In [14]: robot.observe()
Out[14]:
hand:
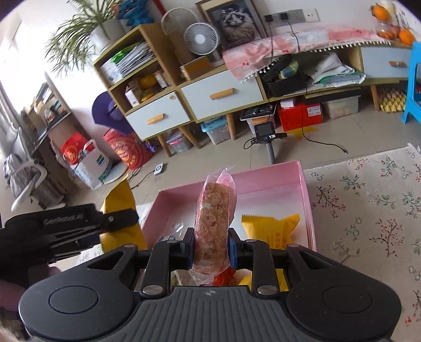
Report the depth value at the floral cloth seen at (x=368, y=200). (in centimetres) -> 20.7 cm
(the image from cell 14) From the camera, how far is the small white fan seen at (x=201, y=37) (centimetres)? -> 76.1 cm
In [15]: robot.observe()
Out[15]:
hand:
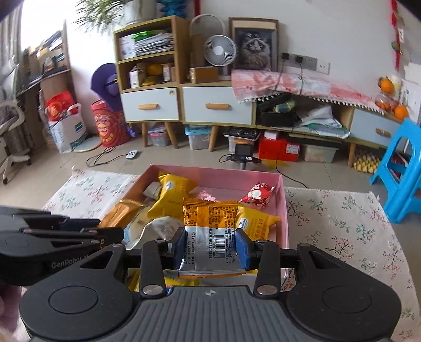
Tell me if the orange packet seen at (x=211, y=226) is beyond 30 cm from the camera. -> no
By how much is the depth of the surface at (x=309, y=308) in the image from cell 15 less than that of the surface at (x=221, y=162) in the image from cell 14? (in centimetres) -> 95.7 cm
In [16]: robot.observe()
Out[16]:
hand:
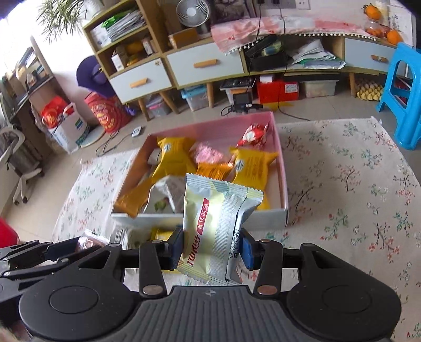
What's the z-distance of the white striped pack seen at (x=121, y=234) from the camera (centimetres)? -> 24.3 cm
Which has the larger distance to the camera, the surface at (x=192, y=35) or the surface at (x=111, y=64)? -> the surface at (x=111, y=64)
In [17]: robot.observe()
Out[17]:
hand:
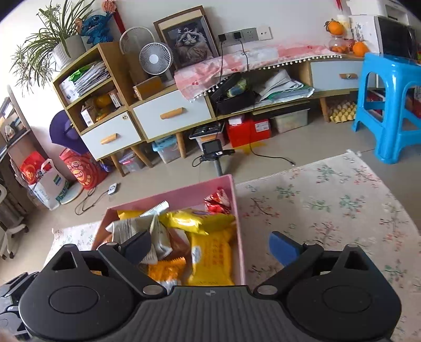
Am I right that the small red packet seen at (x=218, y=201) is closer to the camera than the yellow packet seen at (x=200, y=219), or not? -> no
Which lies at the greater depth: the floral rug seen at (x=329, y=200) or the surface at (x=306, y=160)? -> the surface at (x=306, y=160)
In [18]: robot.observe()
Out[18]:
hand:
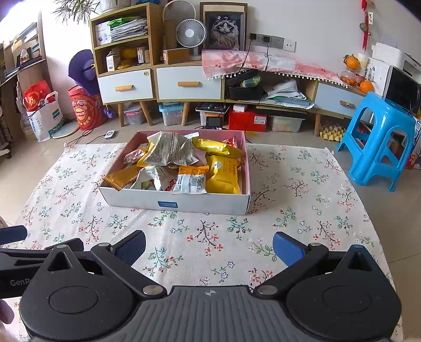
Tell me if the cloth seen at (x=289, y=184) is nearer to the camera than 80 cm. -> yes
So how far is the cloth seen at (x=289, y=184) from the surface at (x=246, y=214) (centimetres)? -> 12.3 cm
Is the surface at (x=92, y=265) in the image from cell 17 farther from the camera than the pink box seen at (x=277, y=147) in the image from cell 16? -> no
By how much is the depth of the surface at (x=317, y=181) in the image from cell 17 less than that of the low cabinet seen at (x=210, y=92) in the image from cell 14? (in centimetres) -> 57.1 cm
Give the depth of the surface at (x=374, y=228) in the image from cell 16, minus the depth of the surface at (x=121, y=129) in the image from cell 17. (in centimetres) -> -75.6 cm
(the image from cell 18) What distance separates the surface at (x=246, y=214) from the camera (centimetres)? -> 31.2 cm
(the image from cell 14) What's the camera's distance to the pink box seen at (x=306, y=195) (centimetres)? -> 21.0 cm
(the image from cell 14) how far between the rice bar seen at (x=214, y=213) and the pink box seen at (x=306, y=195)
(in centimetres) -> 13.8 cm
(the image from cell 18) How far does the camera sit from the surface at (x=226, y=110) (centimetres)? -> 107.9 cm
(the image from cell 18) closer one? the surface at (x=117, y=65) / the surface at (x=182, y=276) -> the surface at (x=182, y=276)
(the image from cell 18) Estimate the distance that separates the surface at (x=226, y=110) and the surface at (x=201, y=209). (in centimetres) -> 91.4 cm
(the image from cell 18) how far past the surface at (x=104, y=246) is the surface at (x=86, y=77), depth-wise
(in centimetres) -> 86.0 cm
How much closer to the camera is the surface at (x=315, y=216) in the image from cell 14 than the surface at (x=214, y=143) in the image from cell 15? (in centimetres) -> 89.3 cm
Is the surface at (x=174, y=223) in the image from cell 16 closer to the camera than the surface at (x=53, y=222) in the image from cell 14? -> no
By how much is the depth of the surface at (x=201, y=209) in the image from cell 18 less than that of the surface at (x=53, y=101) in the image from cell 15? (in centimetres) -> 74.6 cm
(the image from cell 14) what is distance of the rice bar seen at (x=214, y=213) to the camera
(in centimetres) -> 12.5 cm
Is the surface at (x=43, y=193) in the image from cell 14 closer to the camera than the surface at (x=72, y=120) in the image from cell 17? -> no
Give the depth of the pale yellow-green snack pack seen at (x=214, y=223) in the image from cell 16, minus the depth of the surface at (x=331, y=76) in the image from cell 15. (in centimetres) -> -77.7 cm
